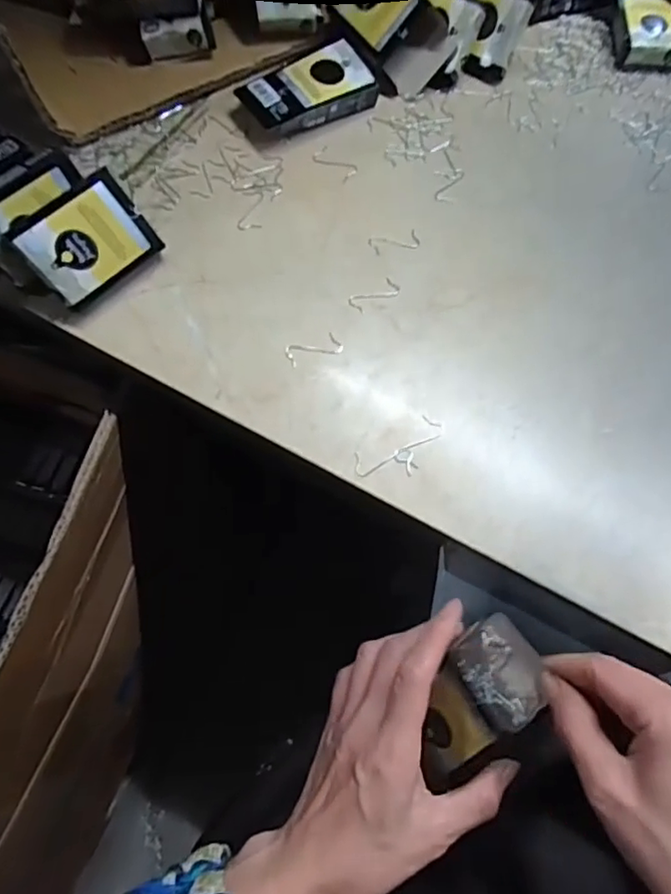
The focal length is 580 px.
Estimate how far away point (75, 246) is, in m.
0.348
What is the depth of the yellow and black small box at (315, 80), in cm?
44.1
